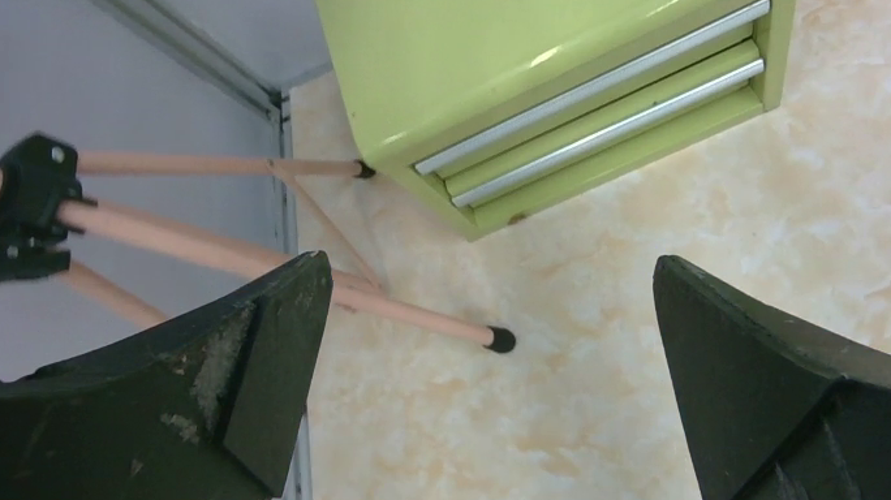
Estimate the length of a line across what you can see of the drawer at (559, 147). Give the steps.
Real span ~ 24.0 cm
Opposite edges: (451, 197), (760, 56)
Span in the image = sqrt((760 - 451)**2 + (197 - 56)**2) = 340 px
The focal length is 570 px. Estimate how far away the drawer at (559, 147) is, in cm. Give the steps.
Distance = focal length * real span / span in the image = 570 * 24.0 / 340 = 40.2 cm
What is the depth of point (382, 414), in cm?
46.7
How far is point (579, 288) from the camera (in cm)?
44.6
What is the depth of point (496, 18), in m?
0.334
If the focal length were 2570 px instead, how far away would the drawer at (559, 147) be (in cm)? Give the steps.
Distance = focal length * real span / span in the image = 2570 * 24.0 / 340 = 181.4 cm
